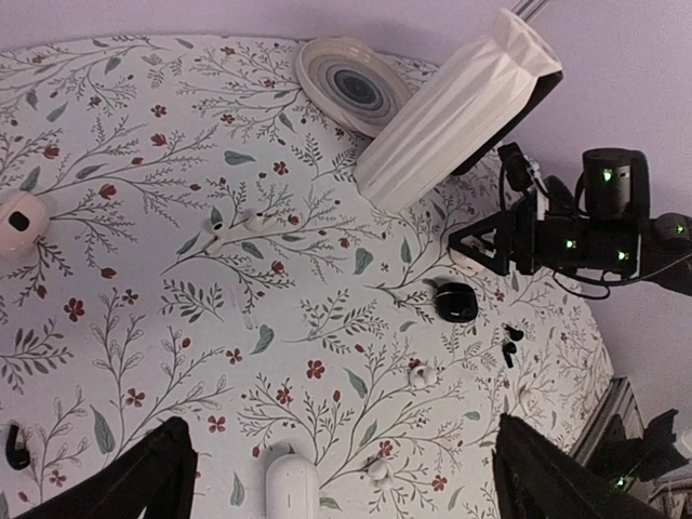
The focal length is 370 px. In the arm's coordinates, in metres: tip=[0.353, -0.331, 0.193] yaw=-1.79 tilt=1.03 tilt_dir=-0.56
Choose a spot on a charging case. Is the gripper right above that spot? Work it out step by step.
Charging case: pixel (292, 475)
Spot straight below the gripper: (221, 433)
Error right in the image ≈ 0.048 m
Error up in the image ≈ -0.026 m
Image right, in the arm's axes = (cos(yaw), sin(yaw)) = (cos(-1.79), sin(-1.79)) = (-0.217, -0.976)
Image up, in the arm's axes = (-sin(yaw), cos(yaw)) = (0.976, -0.217)
Move = error right × image right + error up × image up = 0.048 × (-0.217, -0.976) + (-0.026) × (0.976, -0.217) = (-0.036, -0.041) m
Goal = tip + move = (0.353, -0.331) + (-0.036, -0.041) = (0.317, -0.372) m
Length of the move = √((-0.036)² + (-0.041)²) = 0.055 m
Lined up (within 0.02 m)? 0.055 ≥ 0.02, so no
